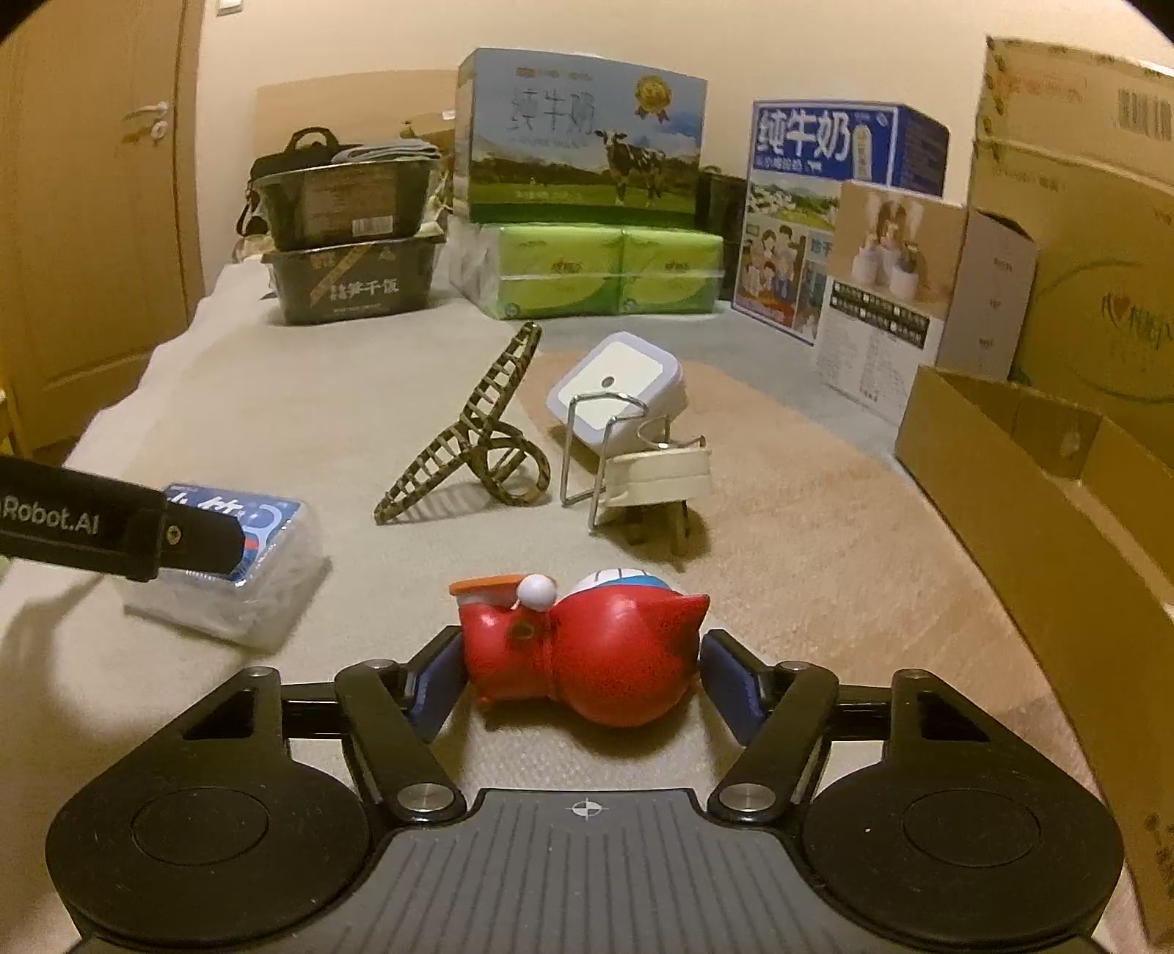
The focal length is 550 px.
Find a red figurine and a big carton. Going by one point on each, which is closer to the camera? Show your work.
Red figurine: pixel (613, 650), depth ≈ 11.7 cm
Big carton: pixel (560, 137), depth ≈ 47.7 cm
Comparison: 11.7 < 47.7
Closer: red figurine
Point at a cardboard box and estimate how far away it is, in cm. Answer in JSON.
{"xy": [931, 279], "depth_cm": 30.4}
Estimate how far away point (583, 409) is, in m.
0.280
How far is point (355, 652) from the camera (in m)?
0.167
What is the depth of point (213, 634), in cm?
16.0
